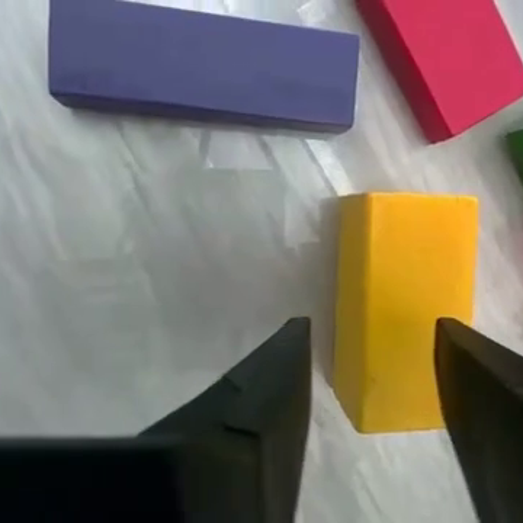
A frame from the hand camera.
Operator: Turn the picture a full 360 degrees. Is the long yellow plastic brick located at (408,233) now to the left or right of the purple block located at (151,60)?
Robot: right
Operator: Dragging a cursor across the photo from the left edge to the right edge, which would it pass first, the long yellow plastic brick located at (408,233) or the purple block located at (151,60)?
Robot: the purple block
